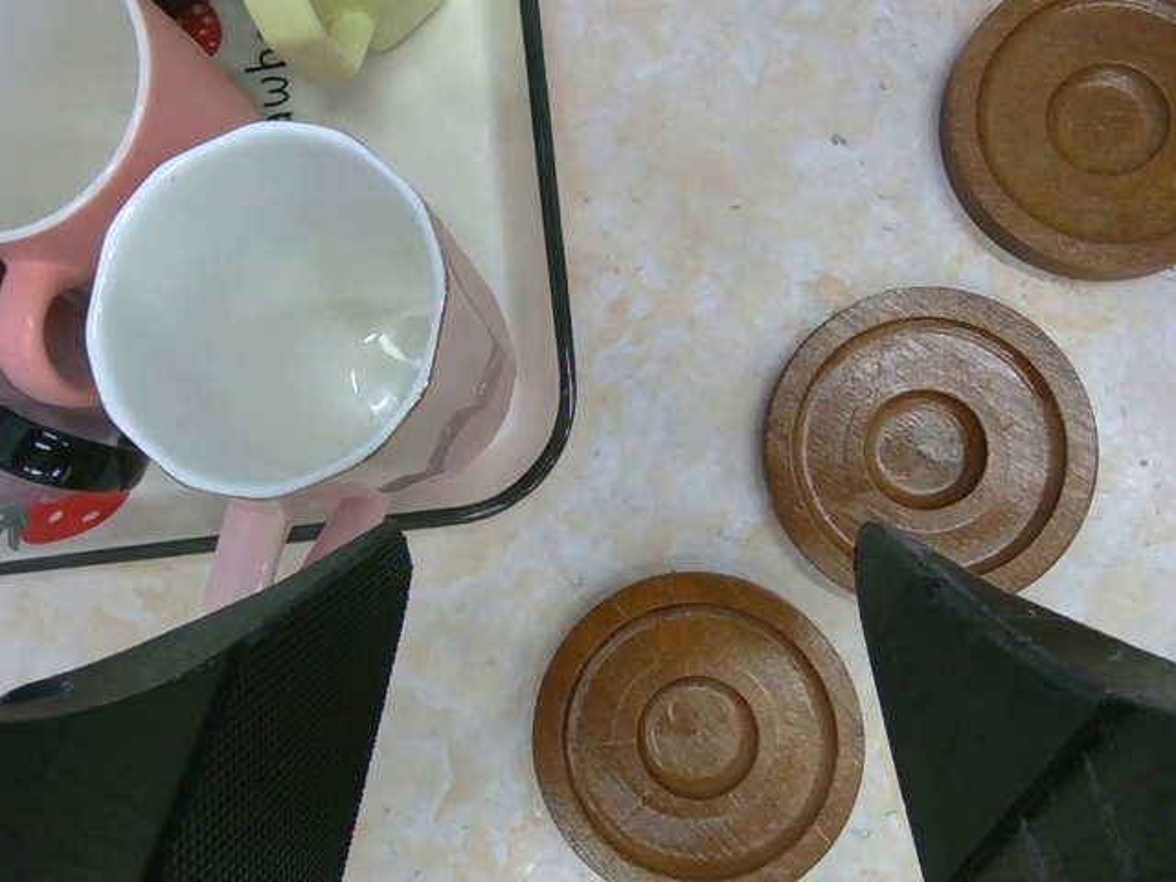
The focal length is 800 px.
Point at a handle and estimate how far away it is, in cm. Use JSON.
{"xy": [35, 283], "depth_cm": 20.2}
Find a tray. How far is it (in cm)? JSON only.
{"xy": [441, 105], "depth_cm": 29.3}
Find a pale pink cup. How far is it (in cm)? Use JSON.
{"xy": [19, 101], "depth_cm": 21.3}
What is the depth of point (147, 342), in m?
0.18
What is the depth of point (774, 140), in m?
0.29
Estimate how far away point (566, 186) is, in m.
0.29
